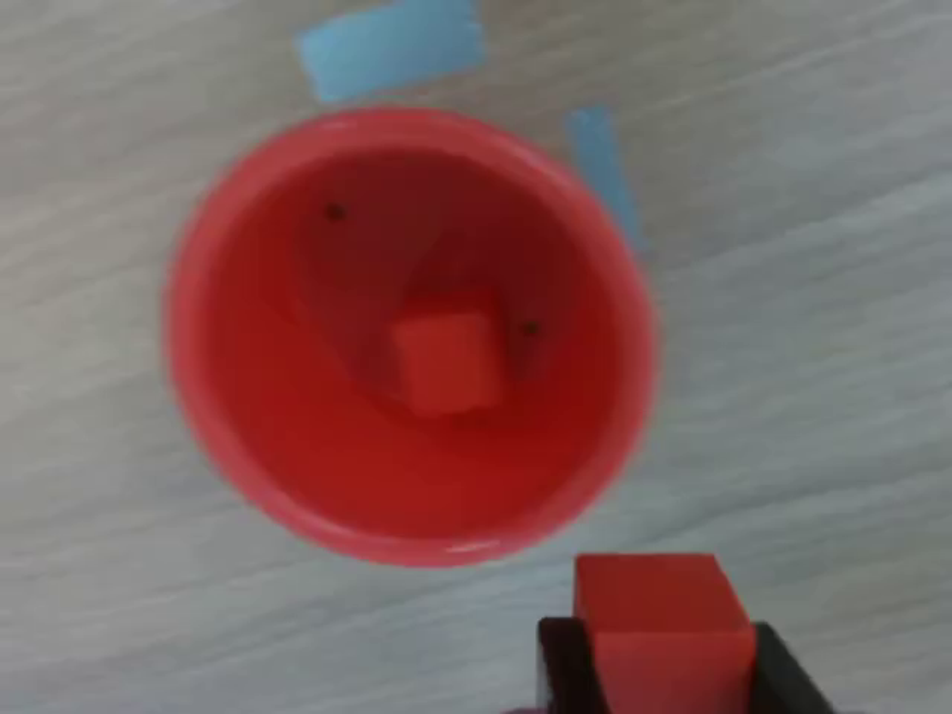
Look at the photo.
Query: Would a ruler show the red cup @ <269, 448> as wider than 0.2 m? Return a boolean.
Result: False
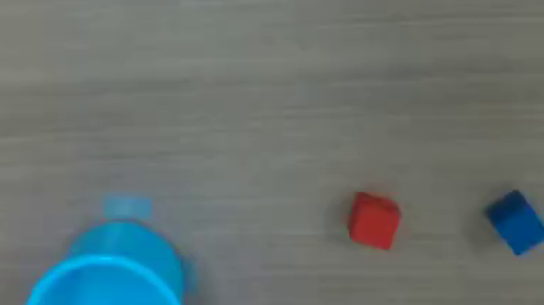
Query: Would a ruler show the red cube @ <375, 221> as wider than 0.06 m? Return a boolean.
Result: False
